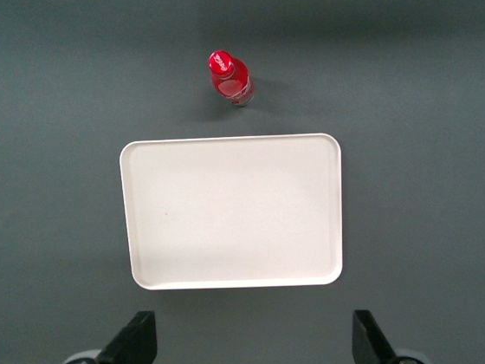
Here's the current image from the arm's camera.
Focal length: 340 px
Tell me the sideways offset of the red bottle seen at (231, 81) relative to the end effector.
A. left: 42mm B. right: 42mm
=> A
If I want the jaws centered on the red bottle seen at (231, 81) vertically in the wrist view, how far up or down do I go?
A. up: 168mm B. down: 168mm
=> A
In the approach direction, what's the distance between the fingertips and the red bottle seen at (231, 81)?
A. 64mm B. 135mm C. 285mm
=> C
